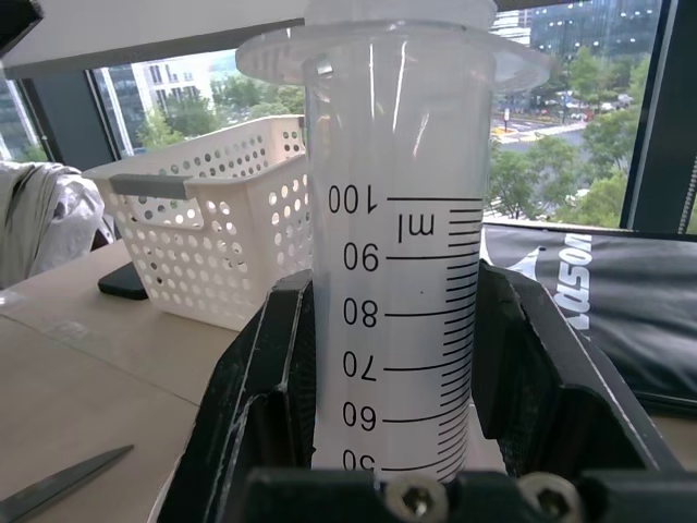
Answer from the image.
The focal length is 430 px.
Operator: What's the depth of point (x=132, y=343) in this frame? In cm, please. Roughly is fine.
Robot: 35
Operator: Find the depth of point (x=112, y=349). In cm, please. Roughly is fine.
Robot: 34
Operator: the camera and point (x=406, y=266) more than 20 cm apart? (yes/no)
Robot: No
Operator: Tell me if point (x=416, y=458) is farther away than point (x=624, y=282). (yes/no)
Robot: No
